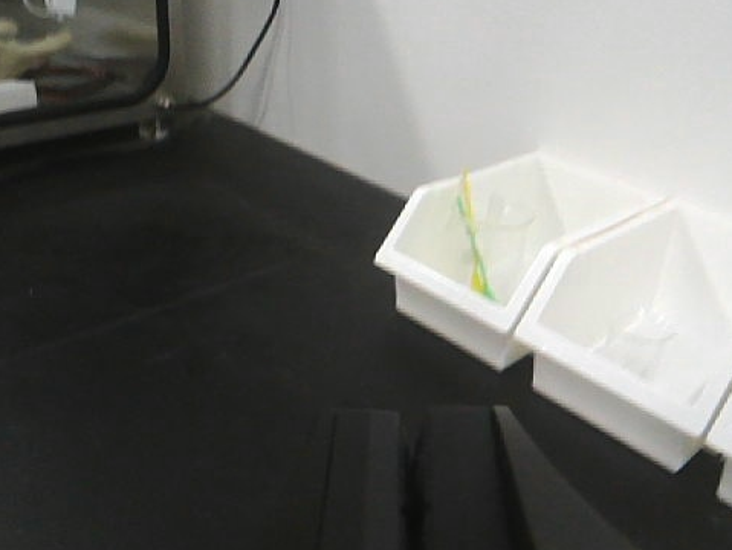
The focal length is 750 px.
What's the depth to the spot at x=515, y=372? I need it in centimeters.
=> 65.9 cm
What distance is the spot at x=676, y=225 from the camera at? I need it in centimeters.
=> 72.0 cm
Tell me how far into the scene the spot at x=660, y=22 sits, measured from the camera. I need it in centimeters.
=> 68.3 cm
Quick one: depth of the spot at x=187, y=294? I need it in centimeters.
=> 76.0 cm
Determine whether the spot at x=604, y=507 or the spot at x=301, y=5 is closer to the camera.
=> the spot at x=604, y=507
